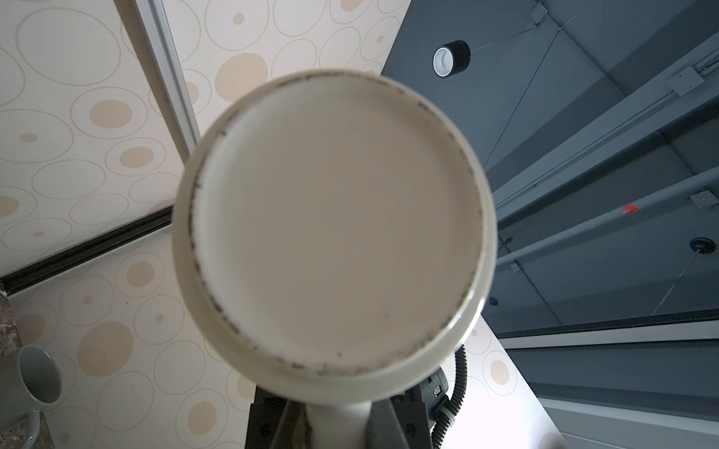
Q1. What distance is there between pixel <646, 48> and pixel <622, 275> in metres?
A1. 1.47 m

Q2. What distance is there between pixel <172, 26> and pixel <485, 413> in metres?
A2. 1.00 m

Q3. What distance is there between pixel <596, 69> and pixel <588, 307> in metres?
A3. 1.79 m

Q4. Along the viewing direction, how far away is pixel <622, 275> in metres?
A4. 2.50 m

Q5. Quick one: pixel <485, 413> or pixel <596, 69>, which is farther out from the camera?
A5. Pixel <596, 69>

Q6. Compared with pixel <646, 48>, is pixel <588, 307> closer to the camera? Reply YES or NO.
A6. NO

